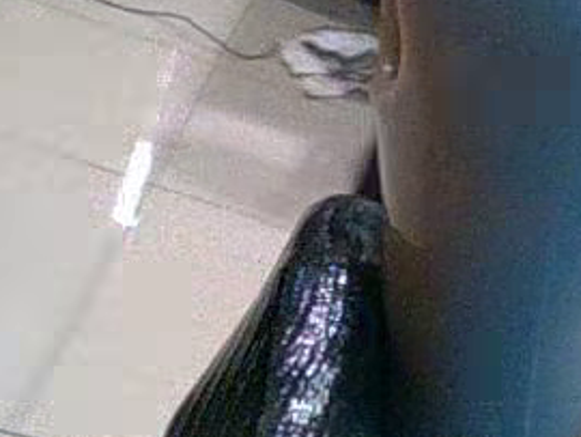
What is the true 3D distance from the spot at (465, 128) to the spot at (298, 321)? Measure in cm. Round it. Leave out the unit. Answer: 2
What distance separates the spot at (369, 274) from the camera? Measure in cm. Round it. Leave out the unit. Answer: 7
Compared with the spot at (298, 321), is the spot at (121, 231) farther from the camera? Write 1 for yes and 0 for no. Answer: 1
